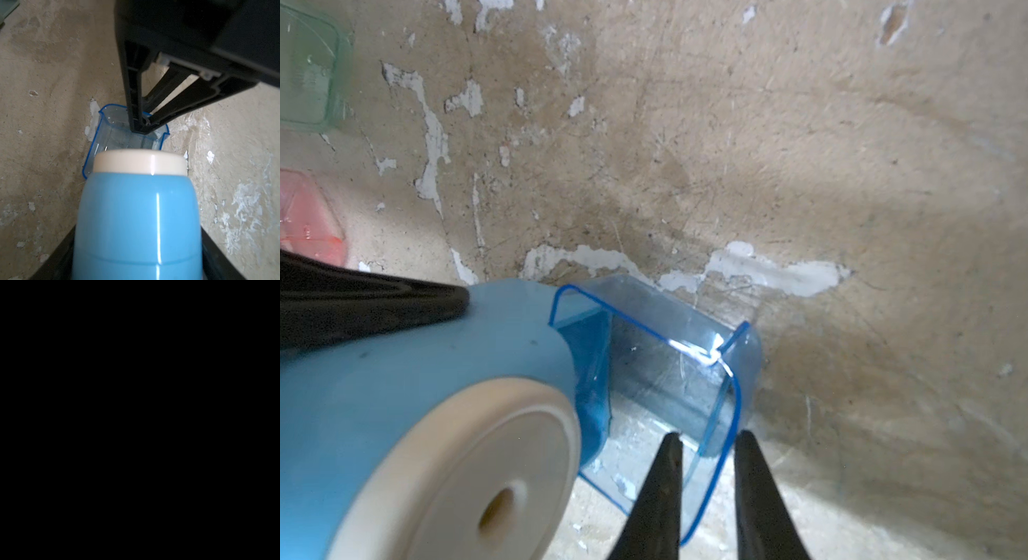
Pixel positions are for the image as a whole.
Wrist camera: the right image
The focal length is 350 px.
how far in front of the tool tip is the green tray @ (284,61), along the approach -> Approx. 14.3 centimetres.
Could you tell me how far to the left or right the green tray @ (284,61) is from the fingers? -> Just about 22.2 centimetres to the left.
